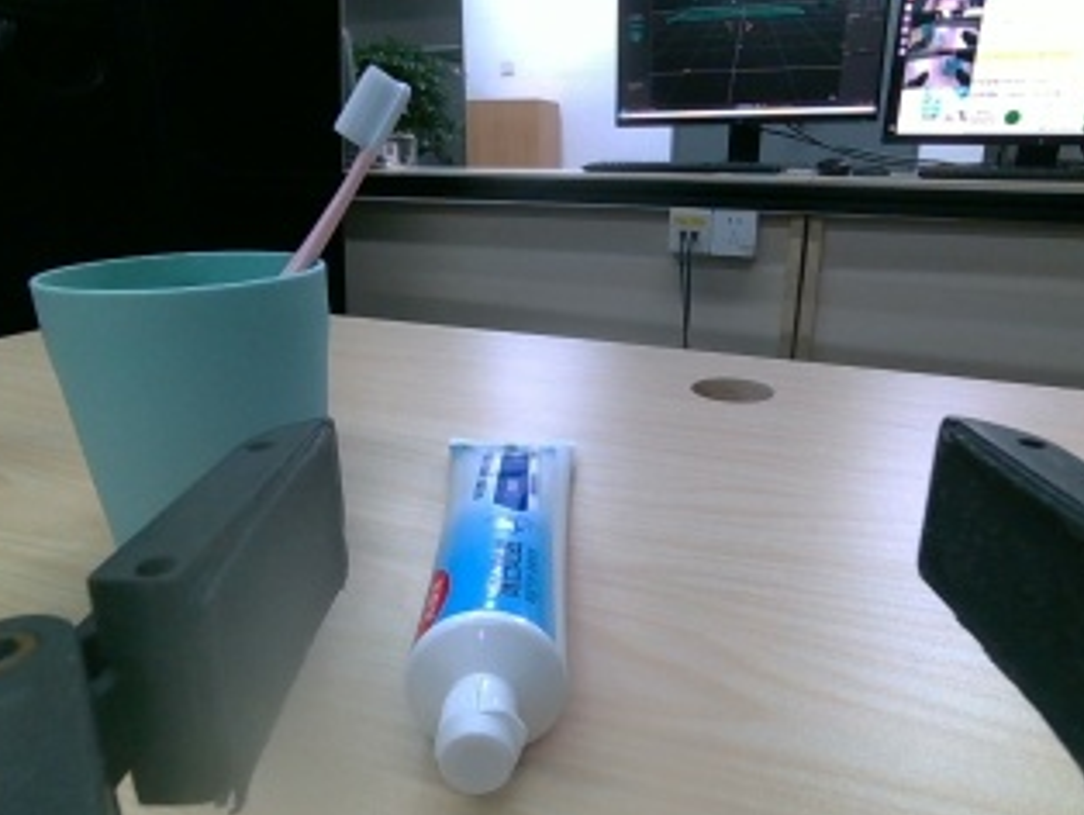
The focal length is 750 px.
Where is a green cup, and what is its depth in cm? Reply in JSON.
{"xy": [184, 333], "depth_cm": 20.8}
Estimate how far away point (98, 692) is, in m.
0.062
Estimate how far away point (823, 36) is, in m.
1.574
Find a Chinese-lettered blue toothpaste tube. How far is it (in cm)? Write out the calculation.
Pixel: (485, 661)
Edge pixels: (423, 617), (565, 619)
Size in pixels = sqrt((565 - 423)^2 + (619 - 617)^2) = 142 px
True size ≈ 3.4 cm
Depth = focal length * true size / size in pixels = 750 * 3.4 / 142 = 18.0 cm
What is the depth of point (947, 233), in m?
1.316
